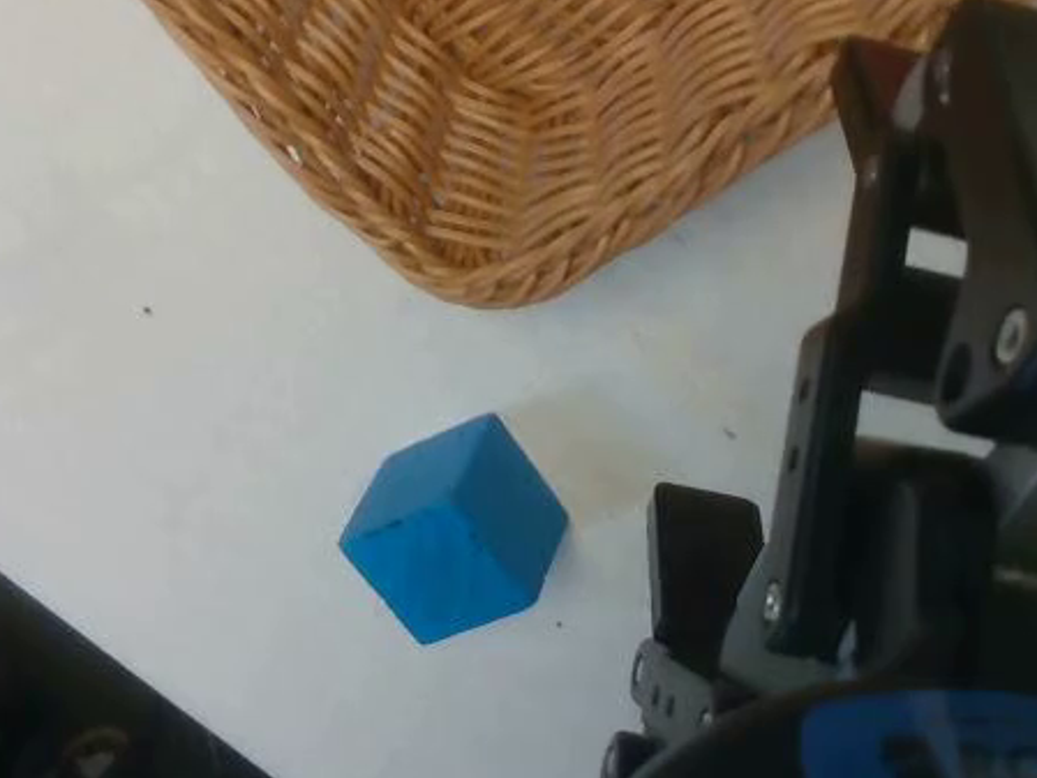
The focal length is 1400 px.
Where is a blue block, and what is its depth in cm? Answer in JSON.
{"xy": [453, 529], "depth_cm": 44.2}
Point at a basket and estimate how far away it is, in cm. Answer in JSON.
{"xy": [516, 98], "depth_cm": 39.2}
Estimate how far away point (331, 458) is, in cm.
50.5
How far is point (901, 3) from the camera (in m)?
0.309
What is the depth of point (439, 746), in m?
0.584
